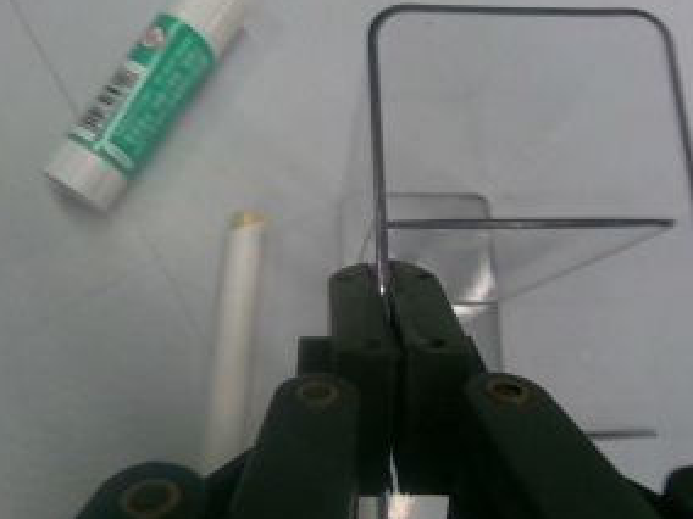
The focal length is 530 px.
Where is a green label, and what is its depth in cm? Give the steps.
Position in the image: (125, 123)
Opposite edges: (101, 154), (194, 29)
Size in the image = sqrt((194 - 101)^2 + (154 - 29)^2) = 156 px
Physical size ≈ 5.6 cm
Distance = focal length * physical size / size in the image = 530 * 5.6 / 156 = 19.0 cm
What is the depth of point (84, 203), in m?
0.20
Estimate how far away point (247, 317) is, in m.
0.18
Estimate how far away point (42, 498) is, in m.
0.18
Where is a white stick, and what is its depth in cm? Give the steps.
Position in the image: (242, 247)
Opposite edges: (214, 340), (253, 345)
Size in the image = sqrt((253 - 214)^2 + (345 - 340)^2) = 39 px
Physical size ≈ 1.3 cm
Distance = focal length * physical size / size in the image = 530 * 1.3 / 39 = 17.7 cm
